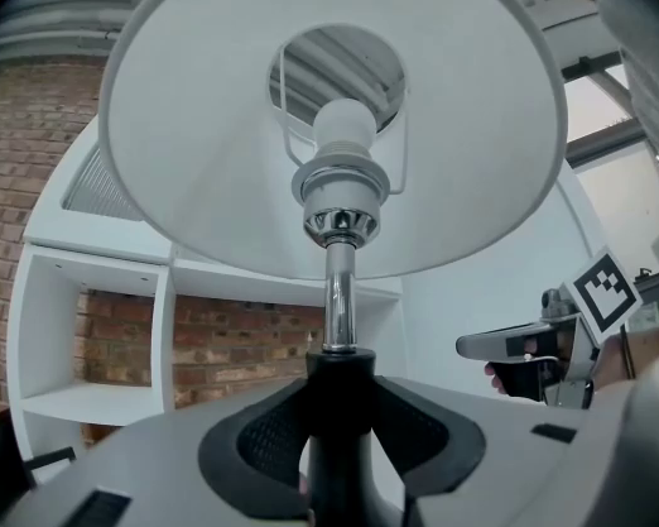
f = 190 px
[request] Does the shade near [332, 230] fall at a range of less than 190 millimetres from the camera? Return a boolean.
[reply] True
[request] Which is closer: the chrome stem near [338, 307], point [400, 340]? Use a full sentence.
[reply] In the depth comparison of the chrome stem near [338, 307] and point [400, 340], the closer one is the chrome stem near [338, 307].
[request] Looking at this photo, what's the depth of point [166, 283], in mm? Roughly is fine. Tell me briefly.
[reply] The depth at point [166, 283] is 257 millimetres.
